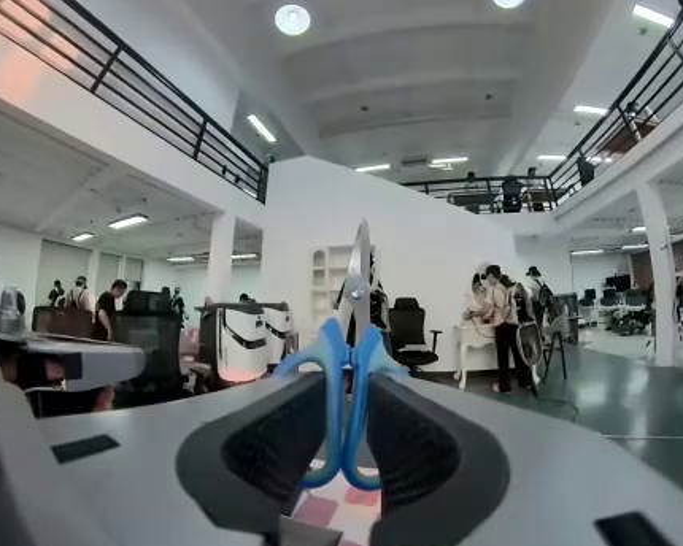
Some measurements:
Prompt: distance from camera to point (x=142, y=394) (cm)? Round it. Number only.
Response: 130

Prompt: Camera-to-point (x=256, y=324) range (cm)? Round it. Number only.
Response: 261

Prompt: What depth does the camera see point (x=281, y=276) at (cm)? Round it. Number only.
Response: 368

